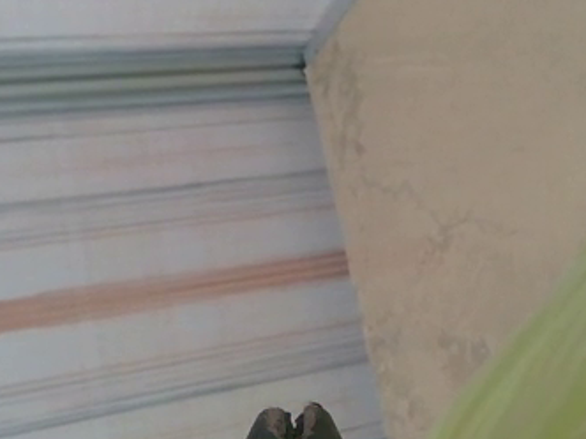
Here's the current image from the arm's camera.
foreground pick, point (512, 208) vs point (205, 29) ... point (512, 208)
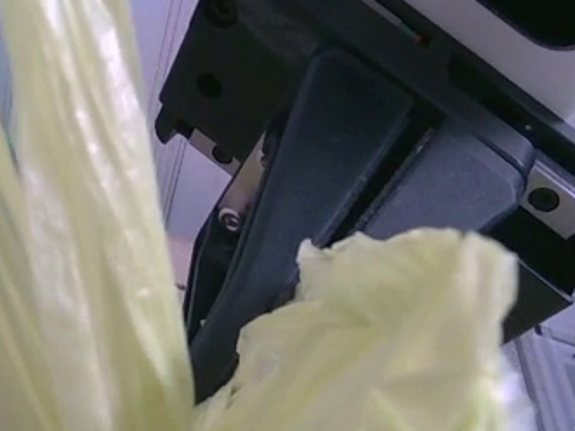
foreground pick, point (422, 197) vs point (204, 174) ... point (422, 197)
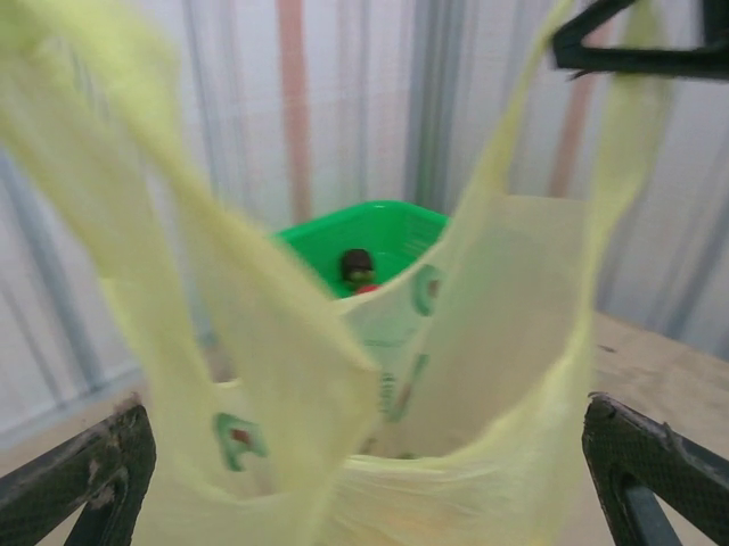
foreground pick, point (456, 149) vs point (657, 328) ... point (657, 328)
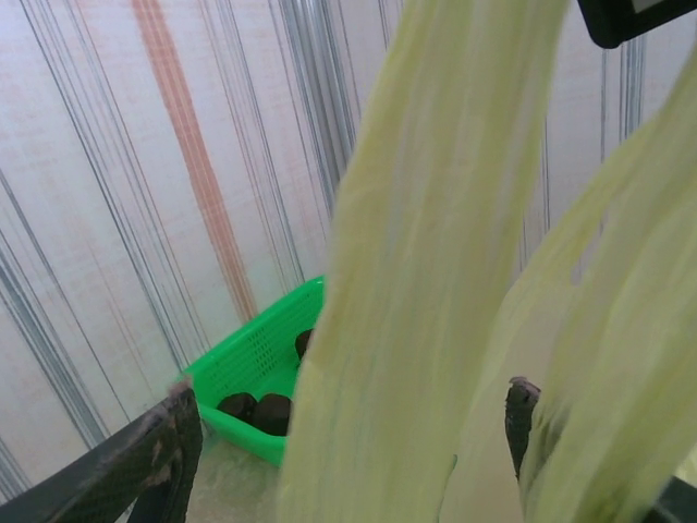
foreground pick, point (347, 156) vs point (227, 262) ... point (227, 262)
